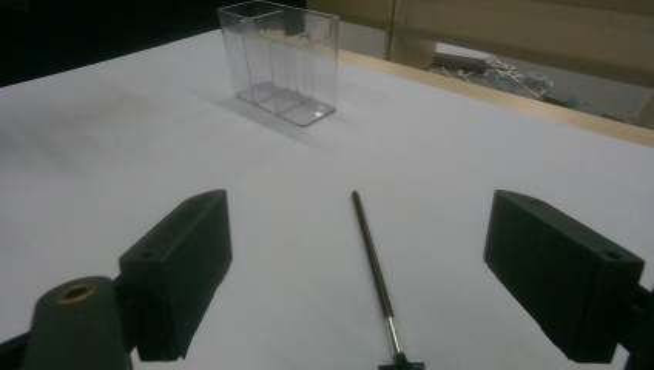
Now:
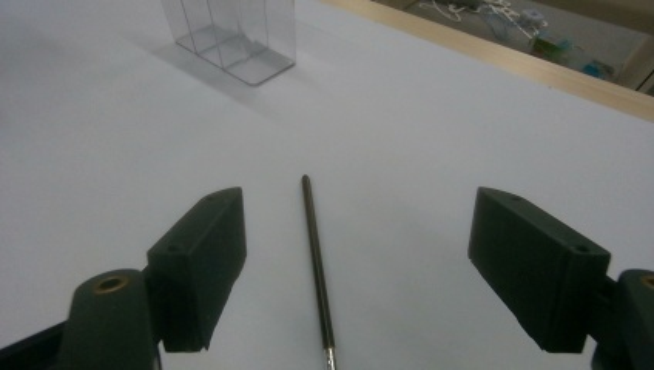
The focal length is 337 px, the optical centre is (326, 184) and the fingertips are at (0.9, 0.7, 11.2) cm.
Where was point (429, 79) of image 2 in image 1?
[453, 118]
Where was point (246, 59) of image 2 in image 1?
[295, 106]
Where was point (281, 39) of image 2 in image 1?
[324, 91]
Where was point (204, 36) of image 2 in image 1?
[259, 90]
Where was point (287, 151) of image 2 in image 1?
[336, 175]
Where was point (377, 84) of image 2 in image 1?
[409, 123]
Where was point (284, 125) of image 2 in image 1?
[332, 155]
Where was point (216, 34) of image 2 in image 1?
[271, 89]
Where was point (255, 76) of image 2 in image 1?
[304, 119]
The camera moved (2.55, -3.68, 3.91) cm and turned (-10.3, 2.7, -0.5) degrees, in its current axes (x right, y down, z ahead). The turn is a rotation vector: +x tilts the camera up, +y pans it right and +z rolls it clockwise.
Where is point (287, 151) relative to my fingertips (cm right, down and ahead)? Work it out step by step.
Match in image 1: (336, 175)
Lens distortion: small
Corrected for the turn = (336, 175) rotated by (10.3, -2.7, 0.5) degrees = (320, 113)
Parallax in y = 113 - 151 = -38 px
Pixels from centre = 113 - 184 = -71 px
Depth = (focal length * move down - pixels from centre * move ahead) / parallax = (337 * (-3.68) - (-71) * 3.91) / (-38) = (-1240.16 - (-277.61)) / (-38) = -962.55 / (-38) = 25.3 cm
Right of the camera = (x - centre x) * depth / focal length = (287 - 326) * 25.3 / 337 = -2.9 cm
Down from the camera = (y - centre y) * depth / focal length = (151 - 184) * 25.3 / 337 = -2.5 cm
From the fingertips = (right, down, depth) - fingertips = (-2.9, -2.5, 25.3) - (0.9, 0.7, 11.2) = (-3.8, -3.2, 14.1) cm
If I closed now, would that point be between the fingertips? no
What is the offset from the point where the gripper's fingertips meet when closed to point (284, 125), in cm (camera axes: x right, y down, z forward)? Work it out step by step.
Match in image 1: (332, 155)
Lens distortion: small
Corrected for the turn = (332, 155) rotated by (10.3, -2.7, 0.5) degrees = (317, 92)
Parallax in x = 317 - 284 = 33 px
Pixels from centre = 317 - 326 = -9 px
Depth = (focal length * move right - pixels from centre * move ahead) / parallax = (337 * 2.55 - (-9) * 3.91) / 33 = (859.35 - (-35.19)) / 33 = 894.54 / 33 = 27.1 cm
Right of the camera = (x - centre x) * depth / focal length = (284 - 326) * 27.1 / 337 = -3.4 cm
Down from the camera = (y - centre y) * depth / focal length = (125 - 184) * 27.1 / 337 = -4.7 cm
From the fingertips = (right, down, depth) - fingertips = (-3.4, -4.7, 27.1) - (0.9, 0.7, 11.2) = (-4.3, -5.4, 15.9) cm
If I closed now, would that point be between the fingertips? no
